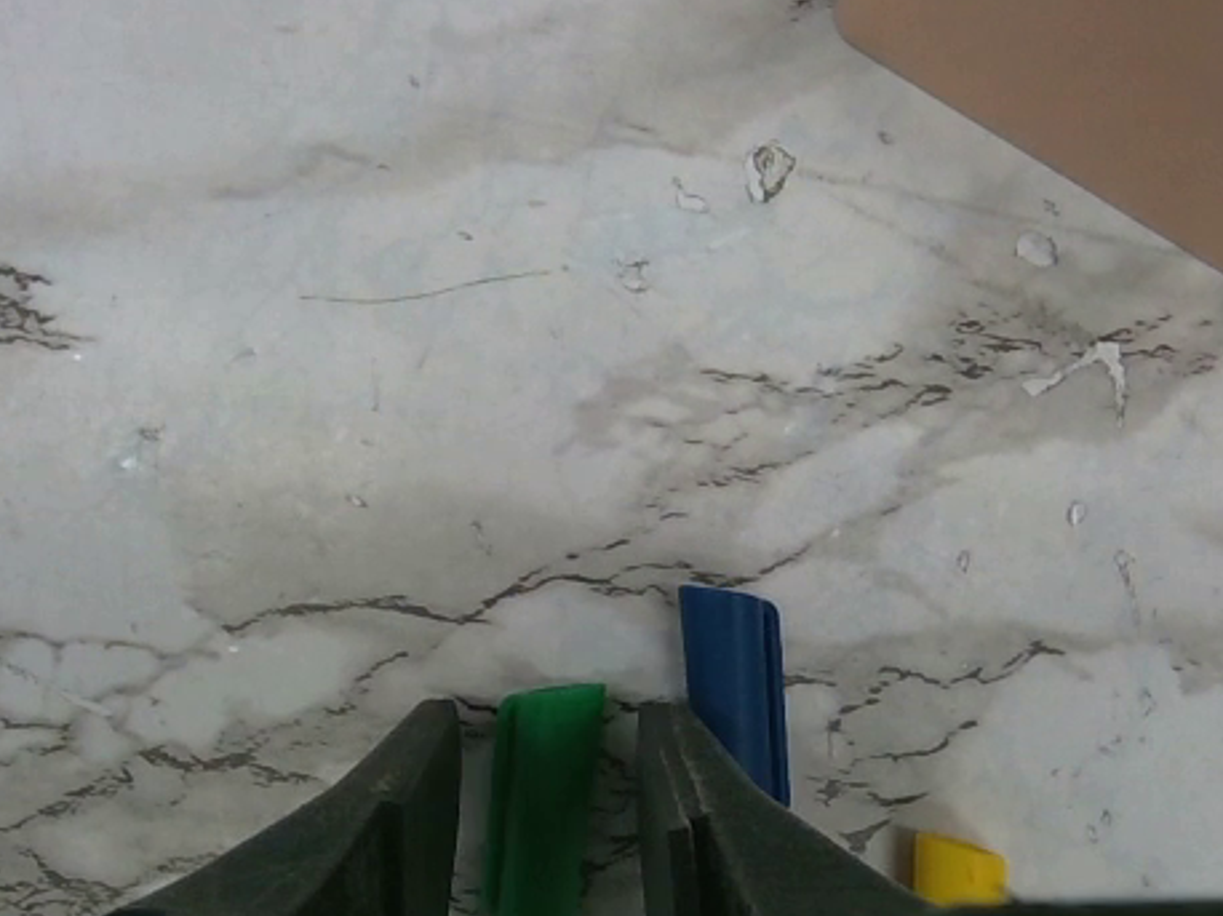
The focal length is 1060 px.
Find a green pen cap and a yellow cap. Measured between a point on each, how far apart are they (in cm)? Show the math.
Green pen cap: pixel (540, 842), depth ~ 15.0 cm
Yellow cap: pixel (959, 871), depth ~ 15.0 cm
Difference across the image ~ 6.0 cm
Depth difference = 15.0 - 15.0 = 0.0 cm
Total distance = sqrt(difference across the image**2 + depth difference**2) = sqrt(6.0**2 + 0.0**2) = 6.0 cm
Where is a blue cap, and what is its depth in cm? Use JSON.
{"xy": [738, 682], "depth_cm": 14.8}
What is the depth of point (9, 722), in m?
0.150
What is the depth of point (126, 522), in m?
0.150
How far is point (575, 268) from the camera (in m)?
0.151
